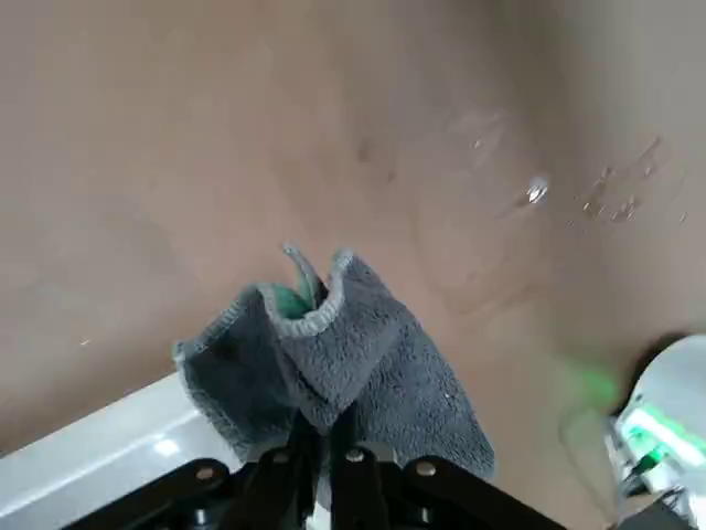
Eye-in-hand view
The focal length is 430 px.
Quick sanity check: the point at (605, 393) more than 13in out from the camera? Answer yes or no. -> yes
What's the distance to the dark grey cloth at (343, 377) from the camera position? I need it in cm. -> Depth: 14.8cm.
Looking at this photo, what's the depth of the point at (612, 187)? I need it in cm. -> Its depth is about 42.7cm.
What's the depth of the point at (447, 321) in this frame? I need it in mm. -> Roughly 422mm.
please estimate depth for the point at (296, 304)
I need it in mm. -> Depth: 165mm.
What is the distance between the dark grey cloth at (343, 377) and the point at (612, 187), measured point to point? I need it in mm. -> 402mm
